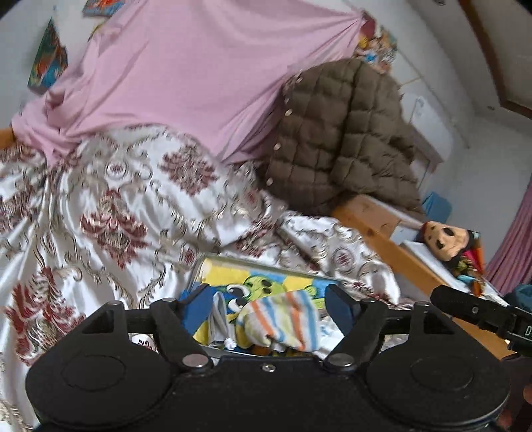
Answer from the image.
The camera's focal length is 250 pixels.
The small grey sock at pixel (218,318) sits 15 in from the camera.
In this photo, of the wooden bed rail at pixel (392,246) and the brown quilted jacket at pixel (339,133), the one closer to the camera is the wooden bed rail.
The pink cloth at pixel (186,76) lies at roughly 32 in from the camera.
